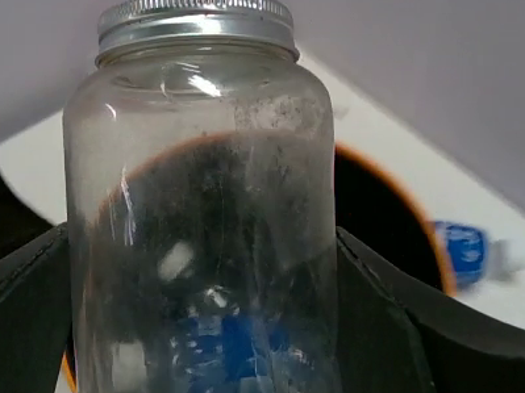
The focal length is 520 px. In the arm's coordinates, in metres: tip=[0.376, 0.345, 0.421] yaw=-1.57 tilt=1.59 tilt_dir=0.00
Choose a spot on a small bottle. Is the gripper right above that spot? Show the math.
Small bottle: at (200, 128)
Going straight down, the gripper lands at: (203, 235)
Offset right in the picture ≈ 0.004 m
Offset up in the picture ≈ 0.001 m
Picture right, in the arm's axes = (cos(yaw), sin(yaw)) = (cos(-1.57), sin(-1.57)) = (0.001, -1.000)
Picture up, in the arm's axes = (-sin(yaw), cos(yaw)) = (1.000, 0.001)
Move = offset right · picture right + offset up · picture up = 0.004 · (0.001, -1.000) + 0.001 · (1.000, 0.001) = (0.001, -0.004) m
Goal = tip + move = (0.376, 0.345) + (0.001, -0.004) = (0.377, 0.341) m
Length of the move = √(0.001² + (-0.004)²) = 0.004 m
Lined up (within 0.02 m)? 0.004 < 0.02, so yes
